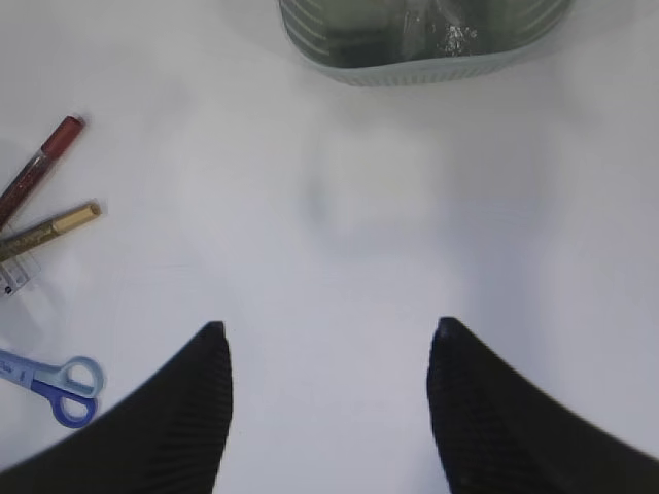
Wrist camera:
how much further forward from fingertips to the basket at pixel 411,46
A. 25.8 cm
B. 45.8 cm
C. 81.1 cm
A
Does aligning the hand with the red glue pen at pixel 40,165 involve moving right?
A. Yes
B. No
B
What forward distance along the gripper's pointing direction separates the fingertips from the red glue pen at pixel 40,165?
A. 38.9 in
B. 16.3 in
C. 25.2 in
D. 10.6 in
D
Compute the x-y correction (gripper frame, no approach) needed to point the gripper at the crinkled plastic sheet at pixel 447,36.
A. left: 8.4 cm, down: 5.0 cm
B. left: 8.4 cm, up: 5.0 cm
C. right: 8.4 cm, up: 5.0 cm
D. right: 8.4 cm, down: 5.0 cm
C
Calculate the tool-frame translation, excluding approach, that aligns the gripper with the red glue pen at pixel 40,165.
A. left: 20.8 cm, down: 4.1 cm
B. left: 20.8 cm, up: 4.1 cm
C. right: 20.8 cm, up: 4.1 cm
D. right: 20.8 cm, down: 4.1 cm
A
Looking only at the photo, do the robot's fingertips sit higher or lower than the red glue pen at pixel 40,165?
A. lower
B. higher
A
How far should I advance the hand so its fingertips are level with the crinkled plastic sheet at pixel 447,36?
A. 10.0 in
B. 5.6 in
A
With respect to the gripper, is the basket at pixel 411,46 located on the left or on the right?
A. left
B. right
B
